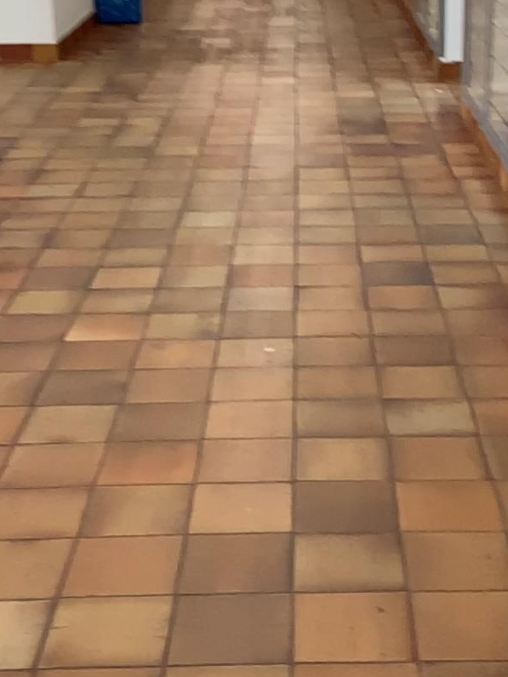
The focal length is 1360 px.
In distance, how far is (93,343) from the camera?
4326mm

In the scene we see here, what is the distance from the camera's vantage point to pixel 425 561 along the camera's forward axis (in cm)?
306

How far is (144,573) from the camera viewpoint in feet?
9.98

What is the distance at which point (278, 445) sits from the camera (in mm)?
3627

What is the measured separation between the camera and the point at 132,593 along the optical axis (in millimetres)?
2970

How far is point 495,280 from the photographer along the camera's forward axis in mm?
4812

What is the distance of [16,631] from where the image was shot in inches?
112

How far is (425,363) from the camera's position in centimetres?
412
